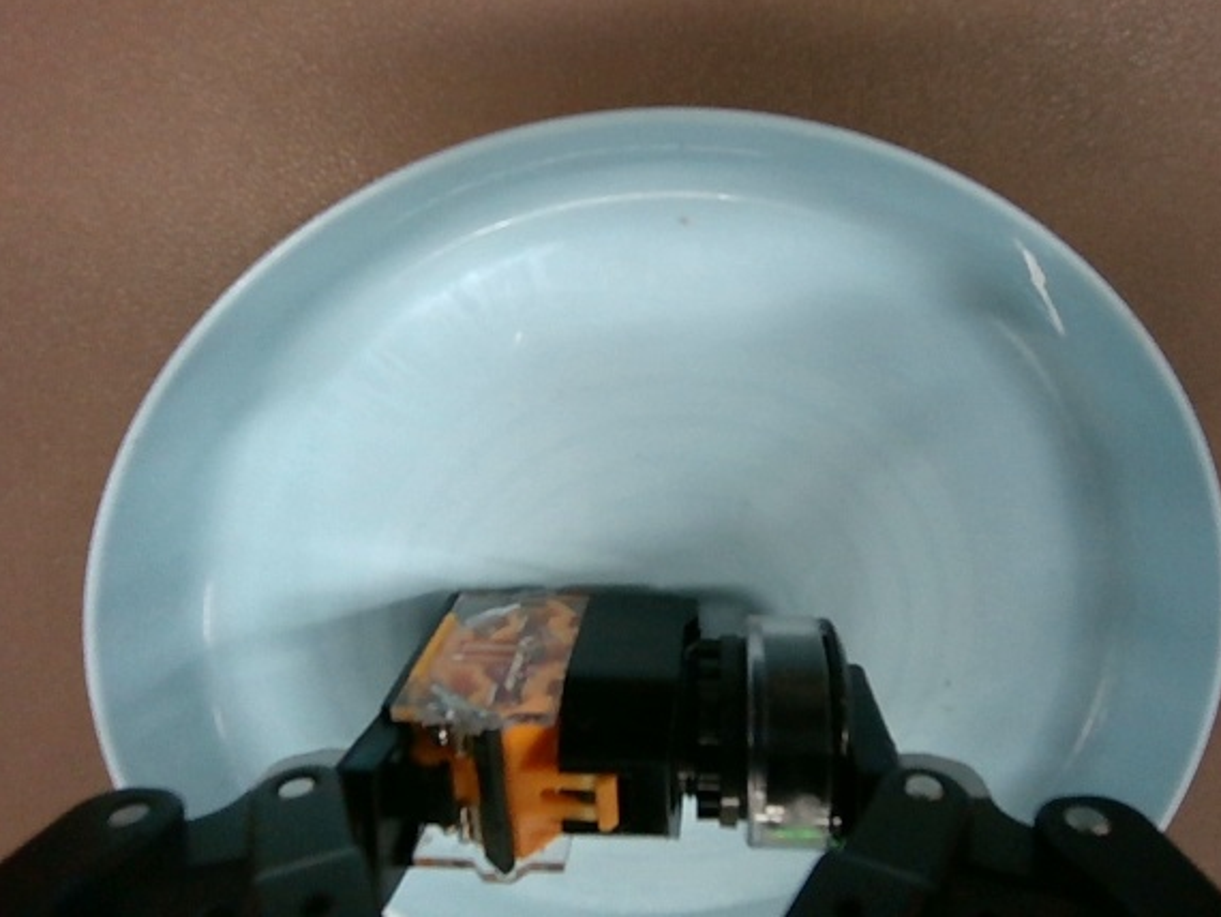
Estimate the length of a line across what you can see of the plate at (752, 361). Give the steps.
Physical size ≈ 16.6 cm
Edges: (118, 457), (1210, 469)
Size in pixels = sqrt((1210 - 118)^2 + (469 - 457)^2) = 1092 px
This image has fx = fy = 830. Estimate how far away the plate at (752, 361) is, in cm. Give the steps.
Distance from the camera = focal length * physical size / size in pixels = 830 * 16.6 / 1092 = 12.6 cm
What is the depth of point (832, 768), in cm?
11.6
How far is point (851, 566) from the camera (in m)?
0.146
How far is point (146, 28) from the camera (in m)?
0.121
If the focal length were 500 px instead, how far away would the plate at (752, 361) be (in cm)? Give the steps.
Distance from the camera = focal length * physical size / size in pixels = 500 * 16.6 / 1092 = 7.6 cm
